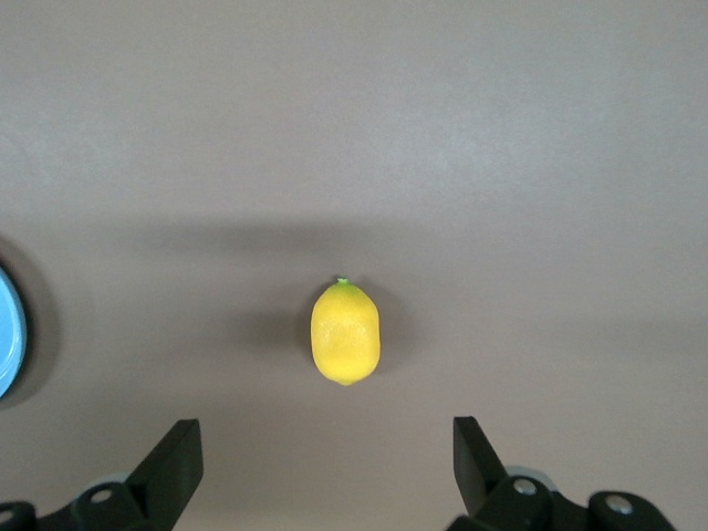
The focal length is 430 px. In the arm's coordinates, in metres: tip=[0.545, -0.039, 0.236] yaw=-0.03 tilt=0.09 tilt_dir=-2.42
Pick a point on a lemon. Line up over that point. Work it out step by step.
Lemon: at (345, 315)
Going straight down, the gripper lands at: (356, 298)
Offset right in the image ≈ -0.008 m
Offset up in the image ≈ -0.011 m
Image right, in the arm's axes = (cos(yaw), sin(yaw)) = (cos(-0.03), sin(-0.03)) = (1.000, -0.030)
Image up, in the arm's axes = (-sin(yaw), cos(yaw)) = (0.030, 1.000)
Move = offset right × image right + offset up × image up = -0.008 × (1.000, -0.030) + (-0.011) × (0.030, 1.000) = (-0.008, -0.011) m
Target = tip + move = (0.545, -0.039) + (-0.008, -0.011) = (0.537, -0.050) m
Distance to move = √((-0.008)² + (-0.011)²) = 0.014 m
Lined up before moving (within 0.02 m)? 0.014 < 0.02, so yes
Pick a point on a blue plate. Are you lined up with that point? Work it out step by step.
Blue plate: at (13, 325)
Going straight down, the gripper lands at: (356, 298)
Offset right in the image ≈ -0.324 m
Offset up in the image ≈ -0.033 m
Image right, in the arm's axes = (cos(yaw), sin(yaw)) = (cos(-0.03), sin(-0.03)) = (1.000, -0.030)
Image up, in the arm's axes = (-sin(yaw), cos(yaw)) = (0.030, 1.000)
Move = offset right × image right + offset up × image up = -0.324 × (1.000, -0.030) + (-0.033) × (0.030, 1.000) = (-0.325, -0.023) m
Target = tip + move = (0.545, -0.039) + (-0.325, -0.023) = (0.220, -0.062) m
Distance to move = √((-0.325)² + (-0.023)²) = 0.326 m
Lined up (within 0.02 m)? 0.326 ≥ 0.02, so no
